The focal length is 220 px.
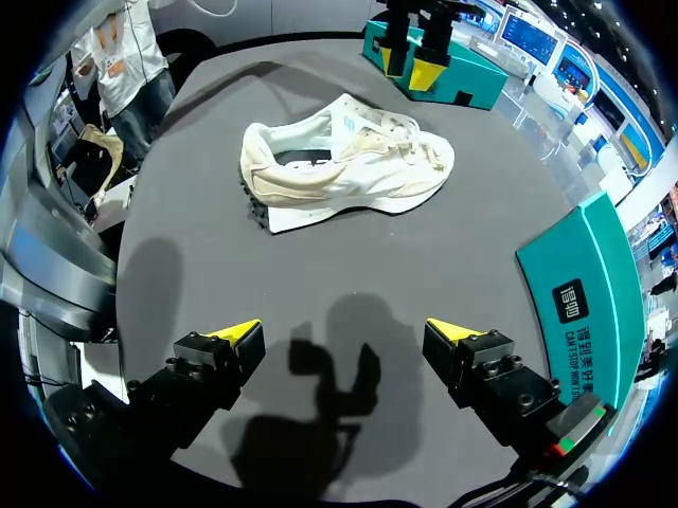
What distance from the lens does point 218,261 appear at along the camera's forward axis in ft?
0.798

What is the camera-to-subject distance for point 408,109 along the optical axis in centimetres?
40.7

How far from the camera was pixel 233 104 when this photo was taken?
1.275 feet

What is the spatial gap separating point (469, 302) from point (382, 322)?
11.7cm

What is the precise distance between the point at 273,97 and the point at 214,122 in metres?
0.138

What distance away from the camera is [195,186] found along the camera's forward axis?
0.945ft

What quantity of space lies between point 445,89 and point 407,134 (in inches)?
13.95

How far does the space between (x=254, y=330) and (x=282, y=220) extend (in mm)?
181

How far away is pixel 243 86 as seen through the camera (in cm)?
42.9

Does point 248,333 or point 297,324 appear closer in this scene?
point 248,333

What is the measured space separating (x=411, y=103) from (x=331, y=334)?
49.6cm

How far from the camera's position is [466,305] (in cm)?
24.0

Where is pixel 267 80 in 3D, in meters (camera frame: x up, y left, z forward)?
(0.418, 0.188, 0.439)

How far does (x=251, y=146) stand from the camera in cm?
18.6

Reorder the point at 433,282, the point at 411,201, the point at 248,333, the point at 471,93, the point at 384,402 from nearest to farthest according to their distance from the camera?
1. the point at 248,333
2. the point at 384,402
3. the point at 433,282
4. the point at 411,201
5. the point at 471,93

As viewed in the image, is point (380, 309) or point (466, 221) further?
point (466, 221)

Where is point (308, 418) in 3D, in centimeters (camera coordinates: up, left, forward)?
(-18.0, 3.3, 17.9)

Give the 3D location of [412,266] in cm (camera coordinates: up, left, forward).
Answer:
(-2.6, -8.5, 25.8)

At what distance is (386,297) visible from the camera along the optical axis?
0.241m

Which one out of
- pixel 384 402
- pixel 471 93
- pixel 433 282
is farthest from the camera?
pixel 471 93

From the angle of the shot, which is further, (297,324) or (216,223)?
(216,223)

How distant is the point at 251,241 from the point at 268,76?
1.614ft

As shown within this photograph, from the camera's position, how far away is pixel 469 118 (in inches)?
16.96
